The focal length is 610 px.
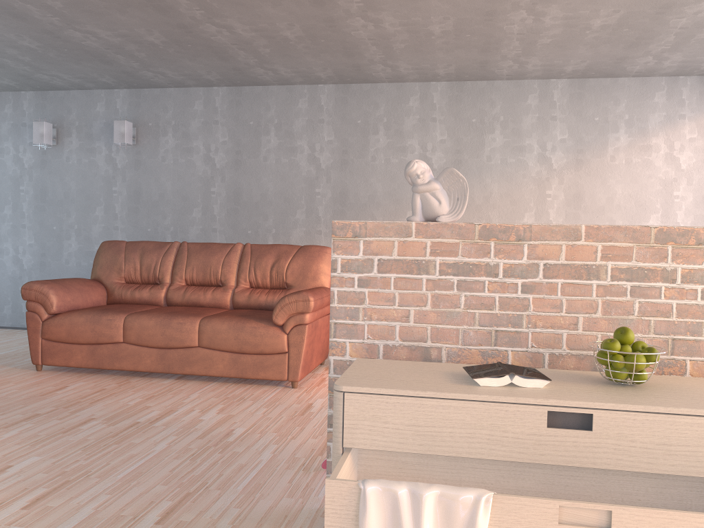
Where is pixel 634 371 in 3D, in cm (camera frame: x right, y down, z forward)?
(74, 28, 160)

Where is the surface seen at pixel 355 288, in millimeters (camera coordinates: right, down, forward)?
(10, 81, 2027)

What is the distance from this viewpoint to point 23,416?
10.8 feet

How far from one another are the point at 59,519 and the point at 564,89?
16.3ft

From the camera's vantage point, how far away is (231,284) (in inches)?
191

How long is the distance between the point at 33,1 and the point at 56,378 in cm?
248

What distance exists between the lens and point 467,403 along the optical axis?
1521mm

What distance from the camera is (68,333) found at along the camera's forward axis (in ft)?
14.2

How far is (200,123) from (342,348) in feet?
14.8

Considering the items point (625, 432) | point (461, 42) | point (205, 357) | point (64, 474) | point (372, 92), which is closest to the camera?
point (625, 432)

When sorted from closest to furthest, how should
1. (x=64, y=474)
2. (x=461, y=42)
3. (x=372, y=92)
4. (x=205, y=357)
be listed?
(x=64, y=474) → (x=205, y=357) → (x=461, y=42) → (x=372, y=92)

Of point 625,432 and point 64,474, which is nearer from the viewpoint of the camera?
point 625,432

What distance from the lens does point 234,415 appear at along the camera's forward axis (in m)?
3.42

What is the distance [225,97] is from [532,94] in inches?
113

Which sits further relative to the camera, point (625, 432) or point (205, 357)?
point (205, 357)

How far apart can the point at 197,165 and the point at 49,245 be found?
5.95 ft

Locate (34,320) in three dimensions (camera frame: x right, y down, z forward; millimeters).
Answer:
(-2284, 408, 4389)

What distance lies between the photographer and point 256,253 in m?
4.90

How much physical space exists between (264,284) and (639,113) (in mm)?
3524

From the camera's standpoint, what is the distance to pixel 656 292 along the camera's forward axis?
6.11 feet

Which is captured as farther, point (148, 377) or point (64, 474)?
point (148, 377)

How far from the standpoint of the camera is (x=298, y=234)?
5.83 meters

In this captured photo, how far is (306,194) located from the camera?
5.80m
